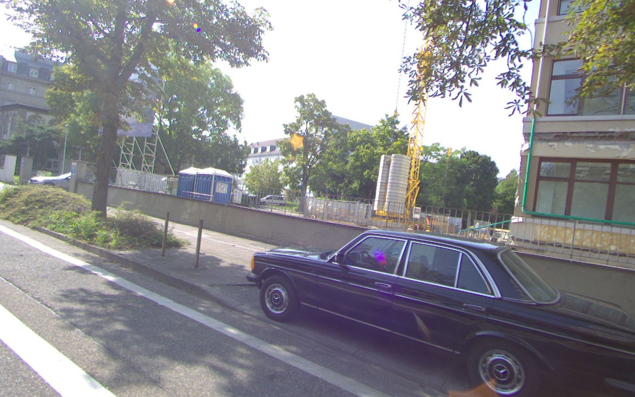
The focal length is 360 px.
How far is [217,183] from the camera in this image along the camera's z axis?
15.1 metres

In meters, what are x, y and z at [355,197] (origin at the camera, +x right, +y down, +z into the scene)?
(6.30, -0.21, 58.53)

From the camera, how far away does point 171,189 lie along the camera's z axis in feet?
55.5

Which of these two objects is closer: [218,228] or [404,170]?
[218,228]

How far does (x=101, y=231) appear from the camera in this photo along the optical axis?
7937mm

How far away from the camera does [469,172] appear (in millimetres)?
65665

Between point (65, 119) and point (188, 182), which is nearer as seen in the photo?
point (188, 182)

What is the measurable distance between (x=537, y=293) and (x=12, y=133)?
1861 inches

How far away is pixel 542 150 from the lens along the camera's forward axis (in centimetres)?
1515

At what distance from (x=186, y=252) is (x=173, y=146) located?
25582 millimetres

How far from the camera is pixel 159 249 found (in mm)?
8386

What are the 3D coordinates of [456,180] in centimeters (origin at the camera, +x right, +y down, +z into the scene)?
(2560, -311, 6570)

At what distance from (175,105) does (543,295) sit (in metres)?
31.5

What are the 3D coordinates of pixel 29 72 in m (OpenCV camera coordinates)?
(-50.18, -21.12, 63.67)

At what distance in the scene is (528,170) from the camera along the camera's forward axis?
50.3 ft

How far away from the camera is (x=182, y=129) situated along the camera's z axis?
31.4 meters

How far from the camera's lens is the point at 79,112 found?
3084 cm

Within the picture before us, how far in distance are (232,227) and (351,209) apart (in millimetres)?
28944

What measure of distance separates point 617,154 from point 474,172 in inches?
2135

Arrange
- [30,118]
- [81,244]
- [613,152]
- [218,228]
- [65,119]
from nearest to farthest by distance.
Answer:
[81,244] → [218,228] → [613,152] → [65,119] → [30,118]

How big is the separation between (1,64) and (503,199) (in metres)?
95.9

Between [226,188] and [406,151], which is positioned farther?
[406,151]

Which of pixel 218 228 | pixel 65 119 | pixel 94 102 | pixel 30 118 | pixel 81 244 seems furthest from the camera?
pixel 30 118
